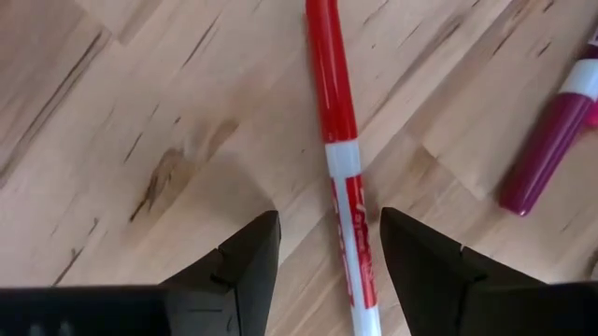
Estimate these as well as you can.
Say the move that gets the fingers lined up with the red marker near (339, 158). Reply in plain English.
Move 1 millimeter right and 23 millimeters up to align with the red marker near (339, 158).
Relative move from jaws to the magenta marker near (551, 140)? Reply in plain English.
Roughly 77 millimeters right, 28 millimeters up and 9 millimeters forward.
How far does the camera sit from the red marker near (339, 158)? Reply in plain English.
I'd estimate 101 millimeters.
